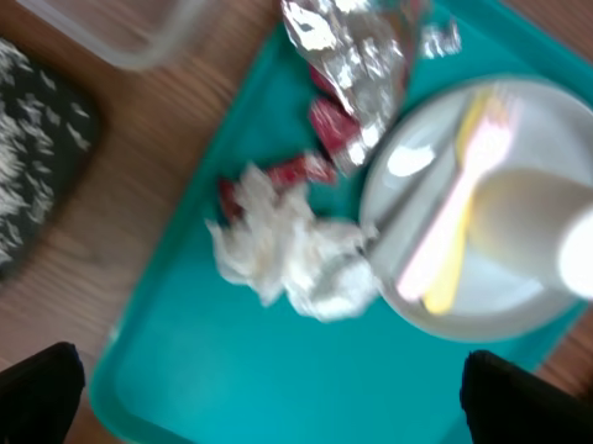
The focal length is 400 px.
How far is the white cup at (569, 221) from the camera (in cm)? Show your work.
True size ≈ 6.3 cm
Edge pixels: (547, 286), (582, 184)
Apparent size = √((582 - 547)² + (286 - 184)²) = 108 px
Depth = focal length × true size / apparent size = 400 × 6.3 / 108 = 23.3 cm
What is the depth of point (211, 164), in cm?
27.2
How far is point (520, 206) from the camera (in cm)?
24.9
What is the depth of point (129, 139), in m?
0.281
